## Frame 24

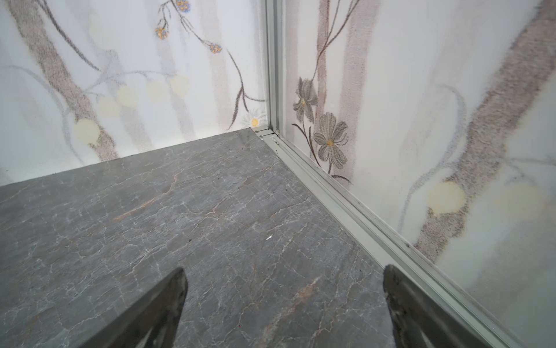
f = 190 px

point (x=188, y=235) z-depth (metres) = 0.256
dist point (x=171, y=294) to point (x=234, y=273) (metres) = 0.143
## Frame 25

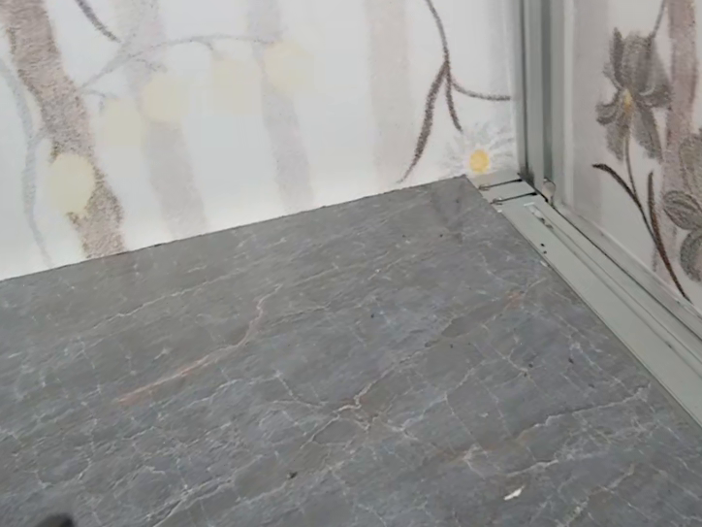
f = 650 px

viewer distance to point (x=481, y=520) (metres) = 0.284
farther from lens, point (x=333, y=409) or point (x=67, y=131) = point (x=67, y=131)
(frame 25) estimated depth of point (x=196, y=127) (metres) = 0.544
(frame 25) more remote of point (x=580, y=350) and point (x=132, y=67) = point (x=132, y=67)
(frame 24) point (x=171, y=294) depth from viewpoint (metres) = 0.087
